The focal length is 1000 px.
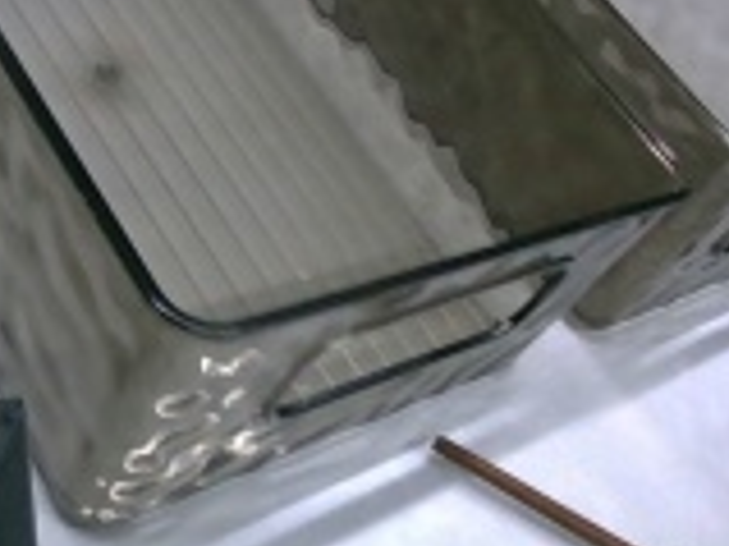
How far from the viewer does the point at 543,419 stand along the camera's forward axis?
0.290 metres

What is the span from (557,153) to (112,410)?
0.500 ft

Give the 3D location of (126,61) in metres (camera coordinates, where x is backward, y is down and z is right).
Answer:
(-0.307, -0.063, -0.072)

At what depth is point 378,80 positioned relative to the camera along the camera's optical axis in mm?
326

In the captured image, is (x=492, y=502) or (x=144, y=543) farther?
(x=492, y=502)

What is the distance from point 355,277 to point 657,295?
0.340 ft

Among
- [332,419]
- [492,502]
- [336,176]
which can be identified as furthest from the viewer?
[336,176]

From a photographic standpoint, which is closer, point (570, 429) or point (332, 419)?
point (332, 419)

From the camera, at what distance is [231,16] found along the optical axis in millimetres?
345

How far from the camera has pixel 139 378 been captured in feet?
0.545

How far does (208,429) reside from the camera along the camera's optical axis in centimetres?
19.1

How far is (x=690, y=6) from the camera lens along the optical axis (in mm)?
435

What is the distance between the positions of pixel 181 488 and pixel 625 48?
17.5 cm

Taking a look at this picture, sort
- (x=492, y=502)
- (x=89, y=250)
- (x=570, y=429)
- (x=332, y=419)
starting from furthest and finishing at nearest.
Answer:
(x=570, y=429)
(x=492, y=502)
(x=332, y=419)
(x=89, y=250)

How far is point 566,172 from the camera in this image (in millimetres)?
278

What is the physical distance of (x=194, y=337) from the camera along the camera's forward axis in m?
0.155

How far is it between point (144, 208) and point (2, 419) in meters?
0.181

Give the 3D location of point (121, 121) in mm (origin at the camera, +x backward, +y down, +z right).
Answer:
(-289, -43, -70)

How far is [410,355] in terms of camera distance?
0.769 ft

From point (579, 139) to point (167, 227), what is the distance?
0.112 meters

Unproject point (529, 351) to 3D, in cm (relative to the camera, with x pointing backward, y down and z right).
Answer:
(-30.8, 2.4, 5.0)

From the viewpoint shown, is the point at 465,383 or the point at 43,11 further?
the point at 43,11
